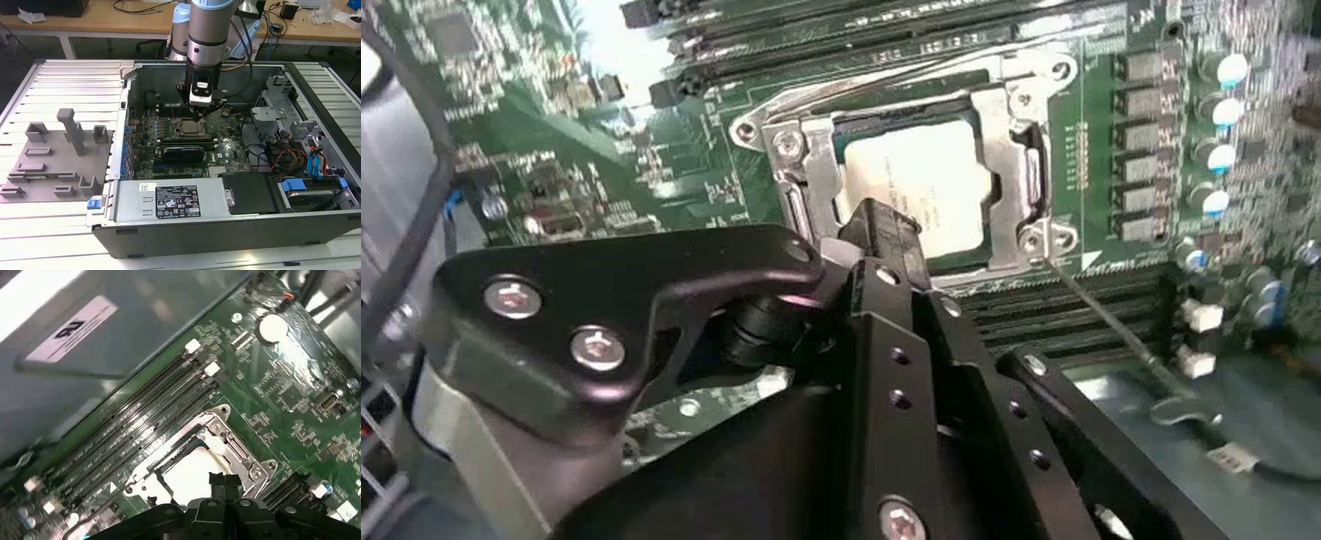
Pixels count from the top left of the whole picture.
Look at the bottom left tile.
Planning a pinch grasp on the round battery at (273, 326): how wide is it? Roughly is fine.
2 cm

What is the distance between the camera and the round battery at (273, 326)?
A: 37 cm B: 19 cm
B

